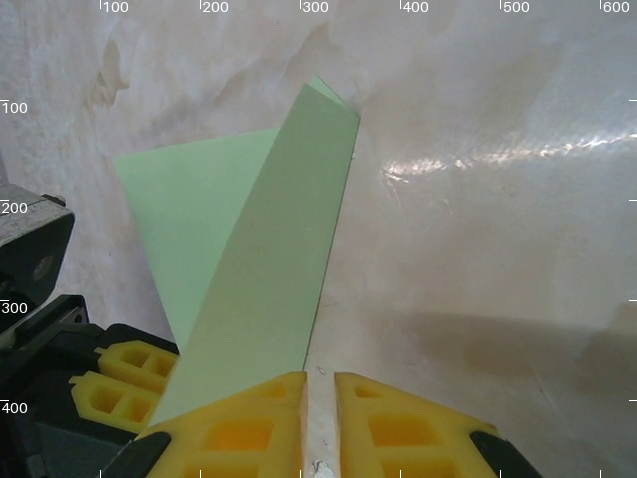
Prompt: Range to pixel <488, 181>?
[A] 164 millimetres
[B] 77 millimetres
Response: [B] 77 millimetres

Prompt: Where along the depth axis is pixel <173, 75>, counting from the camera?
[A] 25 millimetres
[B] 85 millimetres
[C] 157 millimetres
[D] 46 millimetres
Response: [C] 157 millimetres

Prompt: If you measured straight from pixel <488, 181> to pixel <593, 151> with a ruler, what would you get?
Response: 18 millimetres

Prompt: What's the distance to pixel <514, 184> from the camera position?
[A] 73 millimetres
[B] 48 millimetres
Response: [A] 73 millimetres

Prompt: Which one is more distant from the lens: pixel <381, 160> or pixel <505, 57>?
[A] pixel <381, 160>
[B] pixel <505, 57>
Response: [A] pixel <381, 160>

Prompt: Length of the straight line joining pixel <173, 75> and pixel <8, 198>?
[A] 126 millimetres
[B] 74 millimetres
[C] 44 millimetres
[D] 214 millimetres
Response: [B] 74 millimetres

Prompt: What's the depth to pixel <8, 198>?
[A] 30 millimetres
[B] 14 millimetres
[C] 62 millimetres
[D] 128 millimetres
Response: [D] 128 millimetres

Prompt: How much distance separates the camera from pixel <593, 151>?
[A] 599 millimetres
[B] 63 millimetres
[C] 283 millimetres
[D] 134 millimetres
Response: [B] 63 millimetres

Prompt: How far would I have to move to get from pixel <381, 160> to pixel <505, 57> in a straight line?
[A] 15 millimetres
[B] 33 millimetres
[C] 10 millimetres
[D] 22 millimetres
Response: [B] 33 millimetres

